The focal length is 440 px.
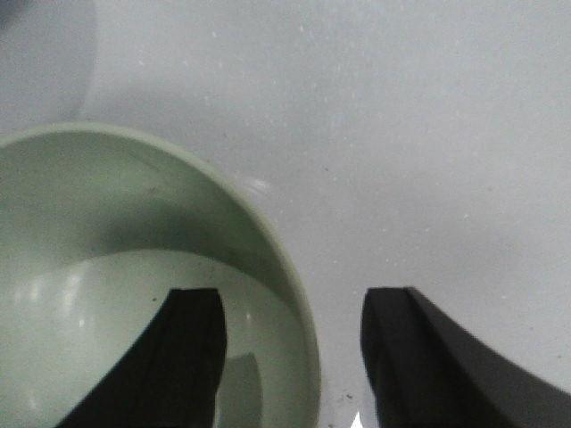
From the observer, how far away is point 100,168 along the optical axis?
14.5 cm

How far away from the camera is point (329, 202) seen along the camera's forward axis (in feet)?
0.551

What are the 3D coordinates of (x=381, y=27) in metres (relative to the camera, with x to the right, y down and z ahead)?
(0.037, -0.067, 0.167)

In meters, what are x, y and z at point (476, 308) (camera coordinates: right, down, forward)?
(0.070, 0.038, 0.159)

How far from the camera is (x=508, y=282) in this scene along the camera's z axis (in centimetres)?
15.8

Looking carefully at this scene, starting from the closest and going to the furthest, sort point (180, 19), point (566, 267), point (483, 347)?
1. point (483, 347)
2. point (566, 267)
3. point (180, 19)

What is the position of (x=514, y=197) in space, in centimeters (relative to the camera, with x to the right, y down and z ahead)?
(8.3, -0.2, 15.8)

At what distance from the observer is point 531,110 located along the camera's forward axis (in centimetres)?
15.8

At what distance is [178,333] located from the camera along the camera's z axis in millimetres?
95

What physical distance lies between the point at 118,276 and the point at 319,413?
0.093m

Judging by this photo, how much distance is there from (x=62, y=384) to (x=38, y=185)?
0.079 m

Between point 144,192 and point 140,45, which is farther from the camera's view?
point 140,45

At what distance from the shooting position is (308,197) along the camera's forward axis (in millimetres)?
169

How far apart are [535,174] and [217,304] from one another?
122 mm

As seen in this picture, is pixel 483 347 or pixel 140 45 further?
pixel 140 45

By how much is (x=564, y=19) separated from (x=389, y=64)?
0.203 ft

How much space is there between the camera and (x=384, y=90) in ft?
0.545

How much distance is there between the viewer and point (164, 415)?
0.245ft

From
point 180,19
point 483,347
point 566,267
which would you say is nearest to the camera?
point 483,347

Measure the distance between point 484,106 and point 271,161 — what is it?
81mm

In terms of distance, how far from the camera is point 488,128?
0.525ft

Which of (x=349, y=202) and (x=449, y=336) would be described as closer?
(x=449, y=336)

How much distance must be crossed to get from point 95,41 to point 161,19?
1.17 inches
